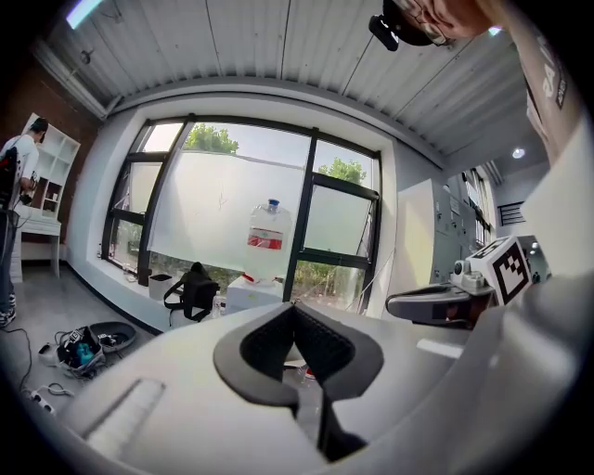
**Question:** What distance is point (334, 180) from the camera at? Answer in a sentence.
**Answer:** The depth of point (334, 180) is 149.3 cm.

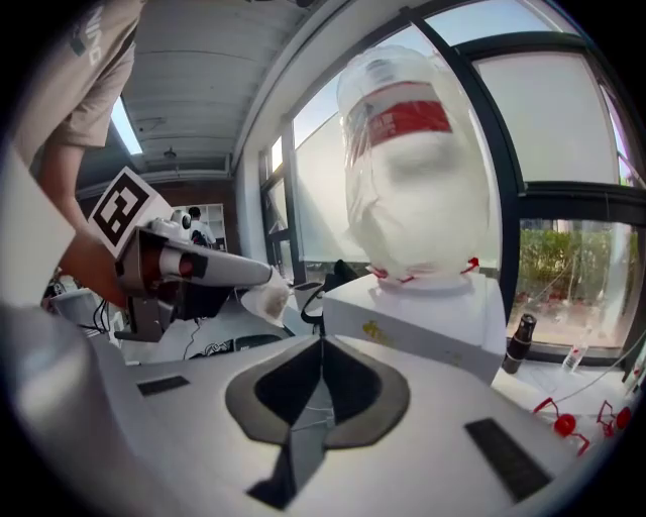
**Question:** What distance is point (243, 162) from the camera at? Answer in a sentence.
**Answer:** The depth of point (243, 162) is 206.8 cm.

